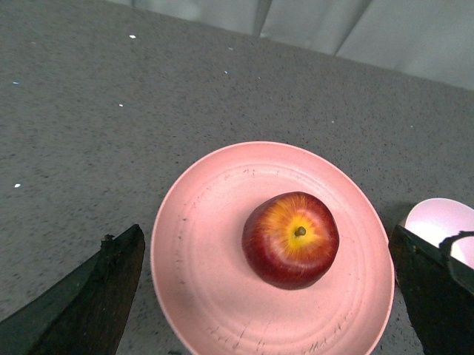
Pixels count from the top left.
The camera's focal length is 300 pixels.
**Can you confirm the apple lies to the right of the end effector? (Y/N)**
Y

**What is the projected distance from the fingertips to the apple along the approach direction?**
approx. 96 millimetres

